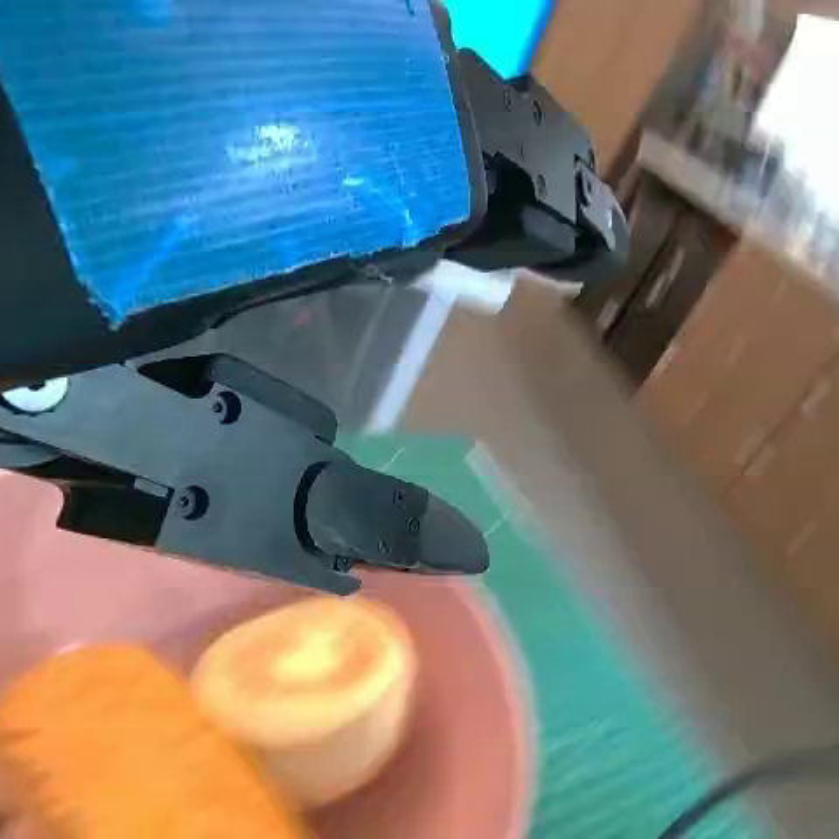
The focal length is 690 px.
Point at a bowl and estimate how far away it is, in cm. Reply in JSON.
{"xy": [490, 700], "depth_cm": 23.7}
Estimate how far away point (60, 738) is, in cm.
19.6
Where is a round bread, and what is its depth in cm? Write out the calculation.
Pixel: (306, 687)
Edges: (253, 750), (393, 610)
Size in pixels = sqrt((393 - 253)^2 + (750 - 610)^2) = 198 px
Real size: about 7.0 cm
Depth = focal length * real size / size in pixels = 690 * 7.0 / 198 = 24.4 cm
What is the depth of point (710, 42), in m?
2.957
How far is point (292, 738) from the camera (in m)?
0.228
